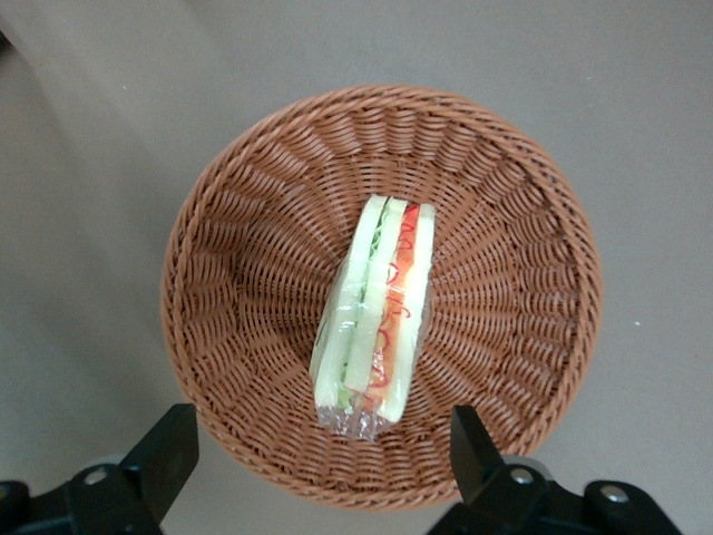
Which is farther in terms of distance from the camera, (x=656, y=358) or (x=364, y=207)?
(x=656, y=358)

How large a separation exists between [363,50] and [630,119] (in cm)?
20.4

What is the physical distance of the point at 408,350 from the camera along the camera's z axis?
0.240 m

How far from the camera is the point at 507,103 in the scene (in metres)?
0.317

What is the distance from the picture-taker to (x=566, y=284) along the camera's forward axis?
0.964 feet

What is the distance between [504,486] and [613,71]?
1.076 feet

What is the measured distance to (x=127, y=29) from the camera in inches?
11.94

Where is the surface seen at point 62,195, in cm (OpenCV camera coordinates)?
(-22.3, -5.8, 32.3)

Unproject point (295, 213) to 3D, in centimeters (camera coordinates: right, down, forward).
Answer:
(-4.7, -4.4, 31.7)

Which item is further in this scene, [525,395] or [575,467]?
[575,467]

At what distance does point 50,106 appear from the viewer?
1.022 feet

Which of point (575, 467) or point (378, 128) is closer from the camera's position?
point (378, 128)

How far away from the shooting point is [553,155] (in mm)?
324

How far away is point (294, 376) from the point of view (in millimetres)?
338

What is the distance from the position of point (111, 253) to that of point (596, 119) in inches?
14.98

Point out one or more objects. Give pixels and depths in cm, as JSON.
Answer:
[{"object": "basket", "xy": [246, 256], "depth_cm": 32.5}, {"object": "sandwich", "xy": [372, 318], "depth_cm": 24.4}]

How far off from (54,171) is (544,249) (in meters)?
0.362

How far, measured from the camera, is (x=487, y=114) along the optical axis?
26.6 cm
